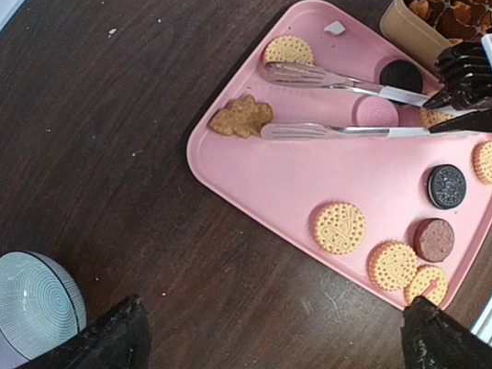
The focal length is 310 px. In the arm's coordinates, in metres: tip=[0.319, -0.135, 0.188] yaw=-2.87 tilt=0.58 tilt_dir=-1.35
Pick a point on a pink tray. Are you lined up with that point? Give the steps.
Pink tray: pixel (278, 181)
Spot straight below the gripper: (269, 247)
Offset right in the image ≈ 0.007 m
Offset up in the image ≈ 0.060 m
Image right, in the arm's axes = (cos(yaw), sin(yaw)) = (cos(-2.87), sin(-2.87)) = (-0.963, -0.268)
Image up, in the arm's axes = (-sin(yaw), cos(yaw)) = (0.268, -0.963)
Move = offset right × image right + offset up × image up = 0.007 × (-0.963, -0.268) + 0.060 × (0.268, -0.963) = (0.009, -0.060) m
Target = tip + move = (0.319, -0.135) + (0.009, -0.060) = (0.328, -0.195) m
Distance to move = √(0.009² + (-0.060)²) = 0.061 m
Lined up (within 0.02 m)? 0.061 ≥ 0.02, so no
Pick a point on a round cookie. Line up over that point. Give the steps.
Round cookie: pixel (340, 229)
Spot straight below the gripper: (269, 247)
Offset right in the image ≈ 0.062 m
Offset up in the image ≈ 0.018 m
Image right, in the arm's axes = (cos(yaw), sin(yaw)) = (cos(-2.87), sin(-2.87)) = (-0.963, -0.268)
Image up, in the arm's axes = (-sin(yaw), cos(yaw)) = (0.268, -0.963)
Move = offset right × image right + offset up × image up = 0.062 × (-0.963, -0.268) + 0.018 × (0.268, -0.963) = (-0.055, -0.034) m
Target = tip + move = (0.319, -0.135) + (-0.055, -0.034) = (0.264, -0.169) m
Distance to move = √((-0.055)² + (-0.034)²) = 0.065 m
Already lined up (within 0.02 m)? 0.065 ≥ 0.02, so no
